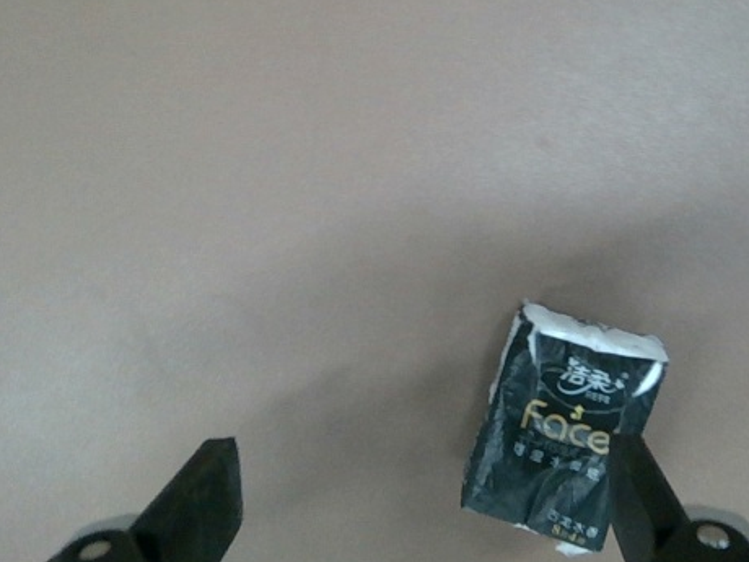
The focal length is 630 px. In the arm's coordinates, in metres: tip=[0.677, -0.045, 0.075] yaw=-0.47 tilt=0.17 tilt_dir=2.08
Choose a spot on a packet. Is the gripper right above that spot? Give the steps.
Packet: at (577, 381)
Spot straight below the gripper: (465, 370)
Error right in the image: about 0.042 m
Error up in the image: about 0.002 m
Image right, in the arm's axes = (cos(yaw), sin(yaw)) = (cos(-0.47), sin(-0.47)) = (0.892, -0.453)
Image up, in the arm's axes = (-sin(yaw), cos(yaw)) = (0.453, 0.892)
Move = error right * image right + error up * image up = 0.042 * (0.892, -0.453) + 0.002 * (0.453, 0.892) = (0.038, -0.017) m
Target = tip + move = (0.677, -0.045) + (0.038, -0.017) = (0.715, -0.062) m
Distance to move = sqrt(0.038^2 + (-0.017)^2) = 0.042 m
Lined up (within 0.02 m)? 0.042 >= 0.02, so no
